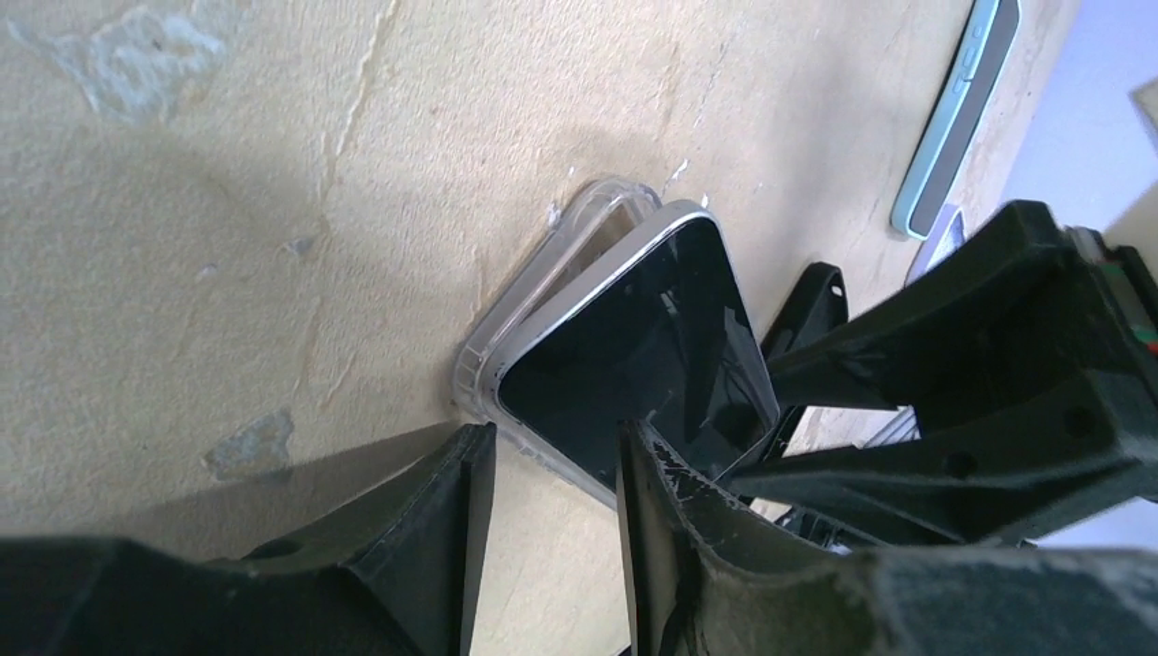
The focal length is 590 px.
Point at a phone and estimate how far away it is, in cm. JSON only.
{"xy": [637, 349], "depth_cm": 16.0}
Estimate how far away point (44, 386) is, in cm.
8.5
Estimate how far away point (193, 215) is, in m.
0.091
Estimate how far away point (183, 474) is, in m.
0.105
